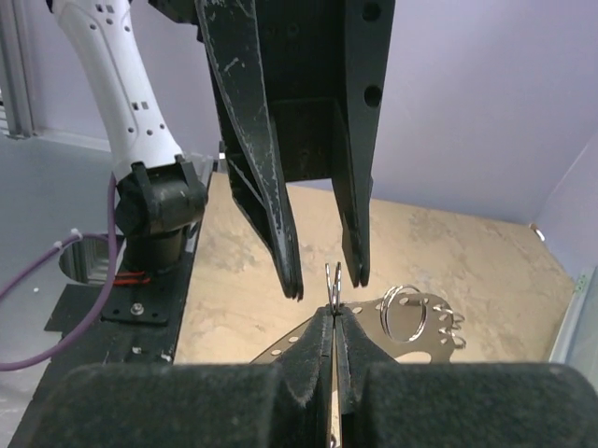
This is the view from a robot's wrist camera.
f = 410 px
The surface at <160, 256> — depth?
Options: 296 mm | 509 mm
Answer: 509 mm
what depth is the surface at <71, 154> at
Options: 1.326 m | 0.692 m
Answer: 0.692 m
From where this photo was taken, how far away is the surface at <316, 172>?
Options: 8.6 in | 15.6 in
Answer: 8.6 in
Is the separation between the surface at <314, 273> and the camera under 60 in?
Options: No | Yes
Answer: Yes
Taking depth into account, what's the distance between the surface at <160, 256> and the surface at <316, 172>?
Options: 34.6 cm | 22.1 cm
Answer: 34.6 cm
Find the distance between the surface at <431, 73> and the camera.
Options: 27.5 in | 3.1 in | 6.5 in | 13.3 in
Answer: 27.5 in
